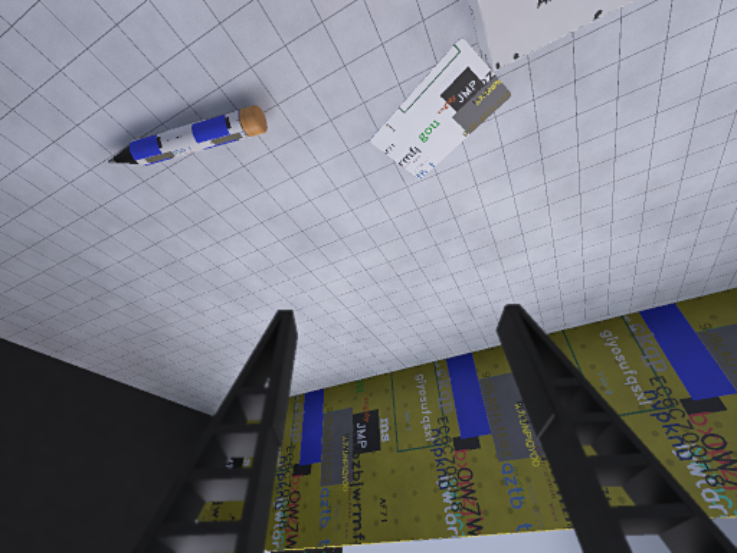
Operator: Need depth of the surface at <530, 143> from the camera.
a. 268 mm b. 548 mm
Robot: a.
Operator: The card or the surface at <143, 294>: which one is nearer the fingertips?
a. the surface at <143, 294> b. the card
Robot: b.
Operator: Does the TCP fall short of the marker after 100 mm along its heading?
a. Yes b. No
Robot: a.
